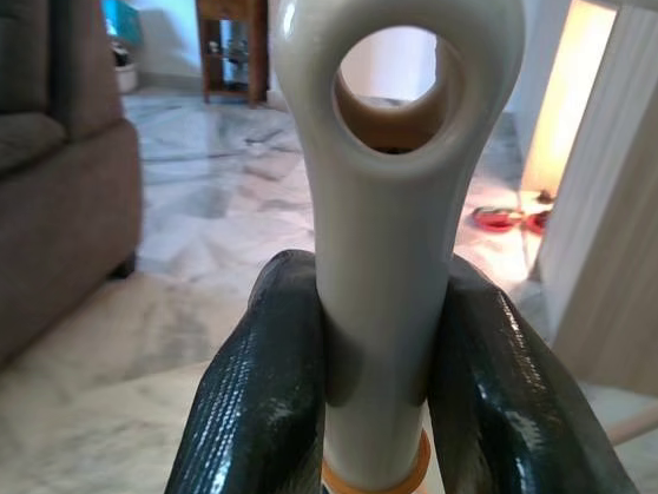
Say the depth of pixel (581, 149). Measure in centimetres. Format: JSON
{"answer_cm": 115.0}
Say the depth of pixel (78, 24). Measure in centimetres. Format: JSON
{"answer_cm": 96.5}
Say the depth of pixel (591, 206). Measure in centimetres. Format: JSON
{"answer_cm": 97.8}
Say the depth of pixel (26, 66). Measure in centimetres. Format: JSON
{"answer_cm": 89.7}
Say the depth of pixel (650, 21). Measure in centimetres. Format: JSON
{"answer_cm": 87.6}
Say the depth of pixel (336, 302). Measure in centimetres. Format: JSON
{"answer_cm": 7.2}
